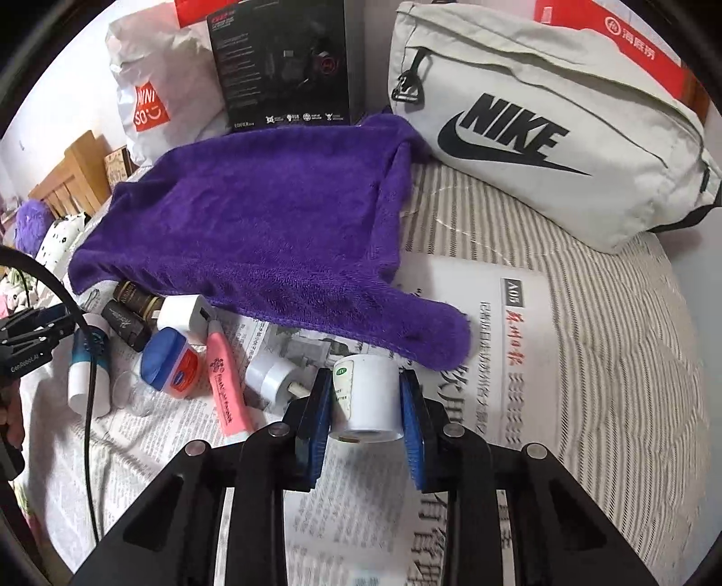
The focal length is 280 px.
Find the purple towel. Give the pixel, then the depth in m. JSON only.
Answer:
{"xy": [271, 226], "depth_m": 0.206}

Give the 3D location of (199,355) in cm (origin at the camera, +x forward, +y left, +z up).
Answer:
(14.6, 10.3, -3.0)

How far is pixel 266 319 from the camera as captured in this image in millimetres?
163

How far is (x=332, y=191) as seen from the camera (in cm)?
22.7

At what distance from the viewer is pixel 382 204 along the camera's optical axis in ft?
0.57

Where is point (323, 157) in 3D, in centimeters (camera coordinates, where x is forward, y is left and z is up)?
(26.0, 4.5, 15.7)

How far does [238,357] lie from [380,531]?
0.12m

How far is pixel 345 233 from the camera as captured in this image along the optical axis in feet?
0.65

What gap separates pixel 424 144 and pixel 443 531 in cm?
30.3

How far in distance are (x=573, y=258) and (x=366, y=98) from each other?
383 millimetres

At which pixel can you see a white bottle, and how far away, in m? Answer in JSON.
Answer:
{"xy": [368, 397], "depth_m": 0.093}

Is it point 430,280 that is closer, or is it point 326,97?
point 430,280

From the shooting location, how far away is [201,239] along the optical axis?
20.5cm

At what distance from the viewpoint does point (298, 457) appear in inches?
2.53

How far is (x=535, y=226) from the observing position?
0.21 m

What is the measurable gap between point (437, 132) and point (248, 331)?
243 millimetres

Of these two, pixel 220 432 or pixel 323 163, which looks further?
pixel 323 163

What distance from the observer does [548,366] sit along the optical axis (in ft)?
0.44

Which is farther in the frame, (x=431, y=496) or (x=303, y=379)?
(x=303, y=379)
